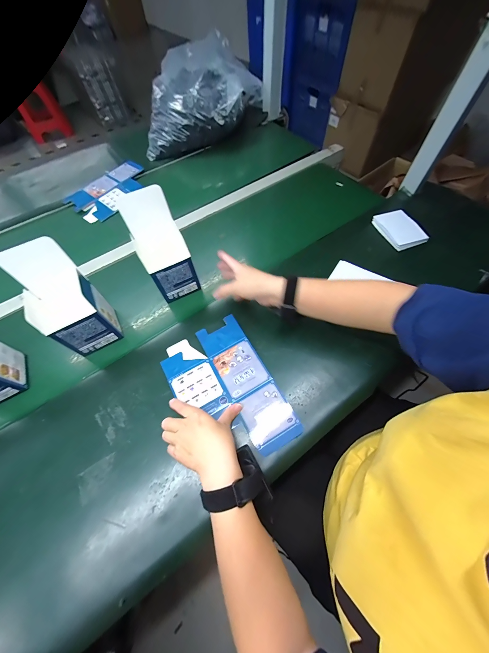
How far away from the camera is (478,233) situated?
51.3 centimetres

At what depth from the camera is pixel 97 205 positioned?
63.9 cm

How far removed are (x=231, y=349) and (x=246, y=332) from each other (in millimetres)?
45

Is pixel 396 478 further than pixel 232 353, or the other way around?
pixel 232 353

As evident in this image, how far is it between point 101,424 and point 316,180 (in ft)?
2.536

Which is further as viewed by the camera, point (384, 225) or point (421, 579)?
point (384, 225)

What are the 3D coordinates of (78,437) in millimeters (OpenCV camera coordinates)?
(-265, 176, 378)

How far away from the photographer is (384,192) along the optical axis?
814 millimetres

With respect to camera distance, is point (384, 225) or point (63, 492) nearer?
point (63, 492)

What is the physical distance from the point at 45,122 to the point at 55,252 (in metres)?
2.496

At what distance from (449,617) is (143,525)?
1.077 feet

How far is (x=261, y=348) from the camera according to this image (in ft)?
1.430

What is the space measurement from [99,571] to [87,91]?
9.086ft

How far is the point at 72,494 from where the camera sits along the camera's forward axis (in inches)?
13.50

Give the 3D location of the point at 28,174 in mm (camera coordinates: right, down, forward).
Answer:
(-682, -479, 747)

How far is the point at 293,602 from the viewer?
249 mm

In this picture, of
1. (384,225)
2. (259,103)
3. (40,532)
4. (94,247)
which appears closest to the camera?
(40,532)

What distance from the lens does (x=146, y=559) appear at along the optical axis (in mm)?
305

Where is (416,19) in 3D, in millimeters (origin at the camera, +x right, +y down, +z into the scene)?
(744, -1325, 1026)

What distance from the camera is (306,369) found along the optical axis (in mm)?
416

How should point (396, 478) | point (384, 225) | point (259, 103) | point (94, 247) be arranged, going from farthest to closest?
1. point (259, 103)
2. point (94, 247)
3. point (384, 225)
4. point (396, 478)

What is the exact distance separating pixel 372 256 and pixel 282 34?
2.223 ft

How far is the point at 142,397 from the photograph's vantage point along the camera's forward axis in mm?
404
